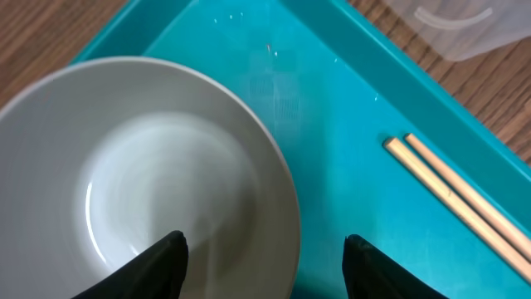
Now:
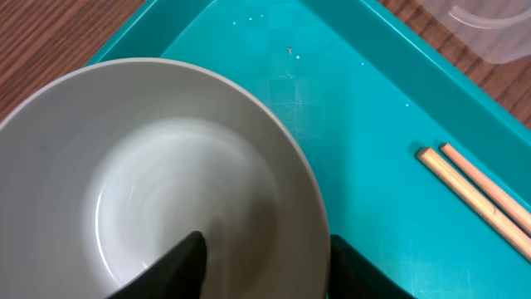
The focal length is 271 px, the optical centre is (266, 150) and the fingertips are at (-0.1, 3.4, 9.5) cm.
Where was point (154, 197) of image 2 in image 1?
[142, 187]
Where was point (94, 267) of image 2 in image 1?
[86, 254]
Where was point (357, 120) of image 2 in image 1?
[331, 113]
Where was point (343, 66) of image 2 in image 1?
[318, 63]
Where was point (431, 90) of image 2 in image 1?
[397, 85]
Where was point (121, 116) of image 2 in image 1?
[109, 111]
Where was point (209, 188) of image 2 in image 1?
[196, 178]
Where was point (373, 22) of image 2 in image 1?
[345, 23]
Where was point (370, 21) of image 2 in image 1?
[342, 21]
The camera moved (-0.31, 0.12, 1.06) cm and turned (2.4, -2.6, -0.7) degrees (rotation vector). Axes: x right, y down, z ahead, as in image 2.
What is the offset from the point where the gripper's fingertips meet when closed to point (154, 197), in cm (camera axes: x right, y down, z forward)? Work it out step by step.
Same point in image 1: (142, 187)
Lens distortion: small
With the camera's turn undone = (142, 187) rotated by (-2.4, 2.6, 0.7) degrees = (155, 196)
Disparity in x = 155 − 154 = 1 px, too small to triangulate
Depth by eye ≈ 12.5 cm
Right of the camera = (x − centre x) × depth / focal length = (154 − 266) × 12.5 / 271 = -5.2 cm
Down from the camera = (y − centre y) × depth / focal length = (197 − 150) × 12.5 / 271 = 2.2 cm
From the fingertips = (right, down, depth) − fingertips = (-5.2, 2.2, 12.5) − (-0.1, 3.4, 9.5) = (-5.1, -1.2, 3.0) cm
If I closed now, would that point be between the fingertips? no
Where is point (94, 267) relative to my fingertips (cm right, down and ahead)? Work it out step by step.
Same point in image 1: (86, 254)
Lens distortion: small
With the camera's turn undone = (86, 254) rotated by (-2.4, 2.6, 0.7) degrees = (99, 262)
Disparity in x = 99 − 94 = 5 px, too small to triangulate
Depth by eye ≈ 11.6 cm
Right of the camera ≈ -7.5 cm
Down from the camera ≈ 5.1 cm
From the fingertips = (right, down, depth) − fingertips = (-7.5, 5.1, 11.6) − (-0.1, 3.4, 9.5) = (-7.4, 1.7, 2.1) cm
If I closed now, would that point be between the fingertips? no
